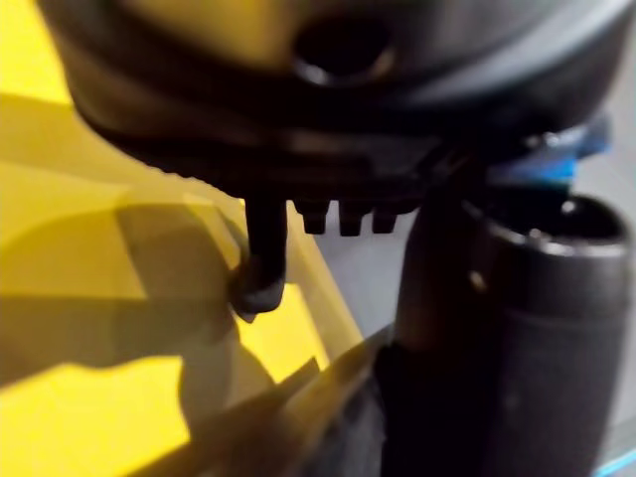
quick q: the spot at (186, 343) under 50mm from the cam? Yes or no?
no
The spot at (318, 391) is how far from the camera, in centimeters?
6.5cm
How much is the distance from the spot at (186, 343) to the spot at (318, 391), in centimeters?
4.4cm
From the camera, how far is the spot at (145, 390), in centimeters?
6.8cm
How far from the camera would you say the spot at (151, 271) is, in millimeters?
87mm
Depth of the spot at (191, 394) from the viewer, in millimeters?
78mm
